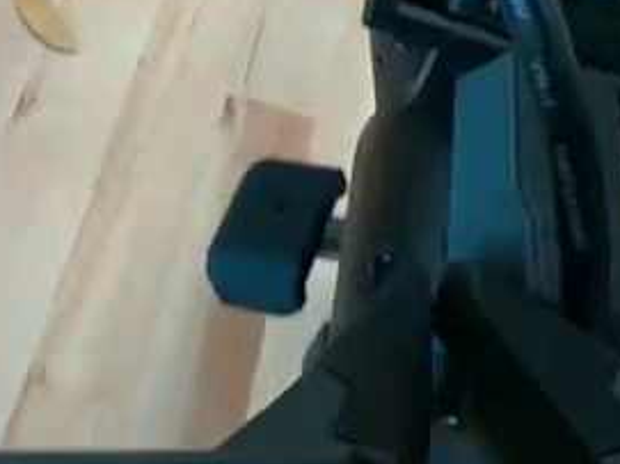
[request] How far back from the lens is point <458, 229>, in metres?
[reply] 0.115 m
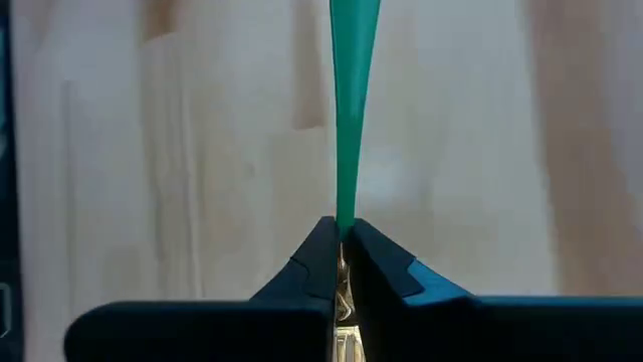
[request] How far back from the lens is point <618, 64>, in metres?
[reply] 0.123 m
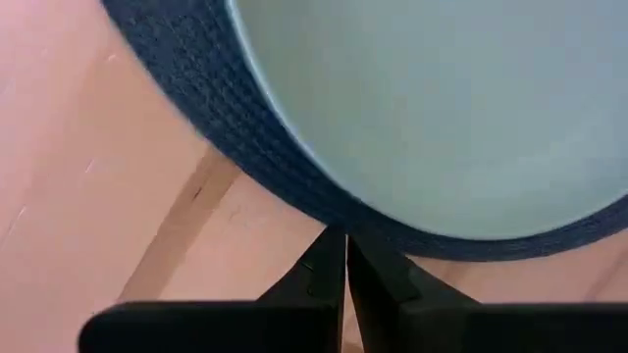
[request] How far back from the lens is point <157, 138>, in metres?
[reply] 0.123 m
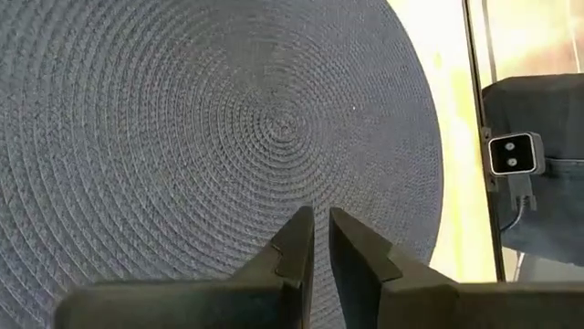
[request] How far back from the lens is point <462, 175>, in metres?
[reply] 0.333 m
